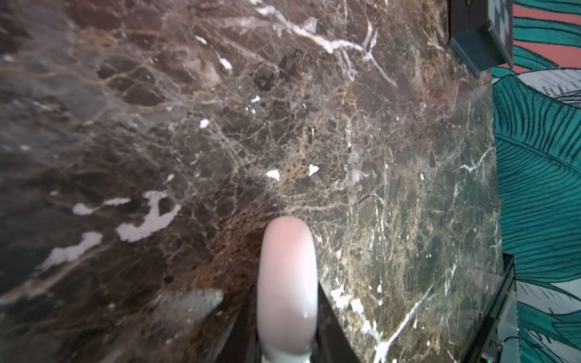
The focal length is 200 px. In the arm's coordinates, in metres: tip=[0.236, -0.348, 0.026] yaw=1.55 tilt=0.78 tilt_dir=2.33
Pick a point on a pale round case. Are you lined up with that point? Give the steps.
Pale round case: at (286, 266)
Where the gripper would land if lowered straight down: (267, 281)
Gap right in the picture ≈ -0.015 m (measured parallel to the ground, though from here the point appears right of the landing spot)
Gap up in the picture ≈ 0.021 m
Picture right, in the arm's axes = (cos(yaw), sin(yaw)) = (cos(1.55), sin(1.55)) = (0.021, 1.000)
Picture up, in the arm's axes = (-sin(yaw), cos(yaw)) = (-1.000, 0.021)
Move = gap right × picture right + gap up × picture up = -0.015 × (0.021, 1.000) + 0.021 × (-1.000, 0.021) = (-0.021, -0.015) m
Target = tip + move = (0.236, -0.348) + (-0.021, -0.015) = (0.215, -0.363) m
Distance to move = √((-0.021)² + (-0.015)²) = 0.026 m
Lined up (within 0.02 m)? 0.026 ≥ 0.02, so no
